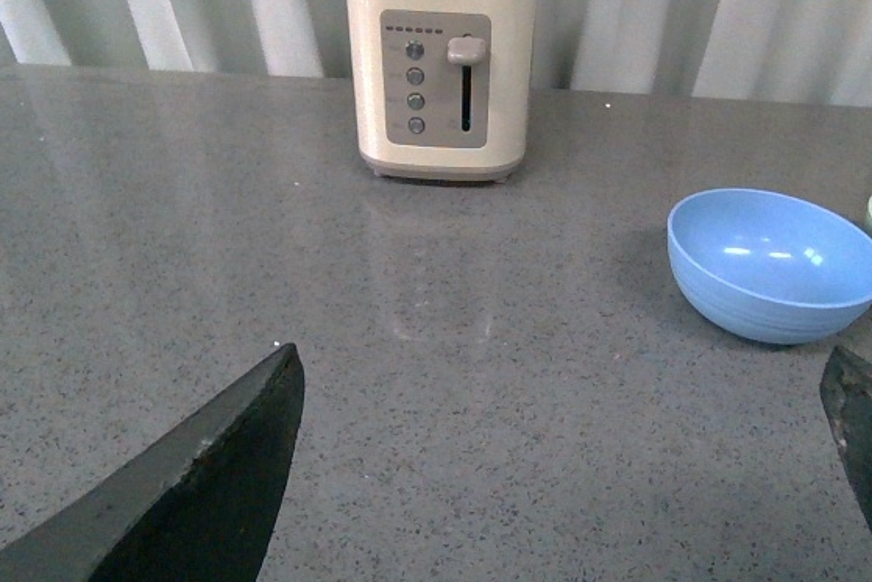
Question: How much more must the gripper move forward for its fingers to be level with the blue bowl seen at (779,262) (centimeters)? Round it. Say it as you would aloud.
Answer: thirty centimetres

Question: Would you say the blue bowl is left or right of the gripper?
Answer: right

